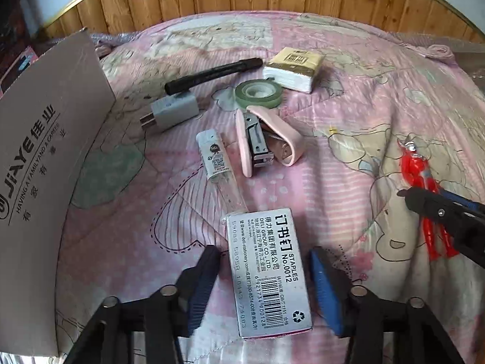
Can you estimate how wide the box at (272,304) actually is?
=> about 1.4 inches
